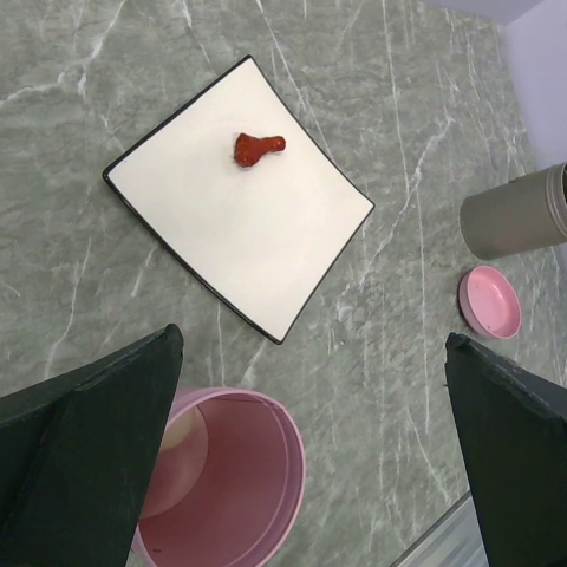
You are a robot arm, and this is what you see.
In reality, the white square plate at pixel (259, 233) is 212 mm wide.
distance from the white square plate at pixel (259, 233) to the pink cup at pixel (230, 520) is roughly 259 mm
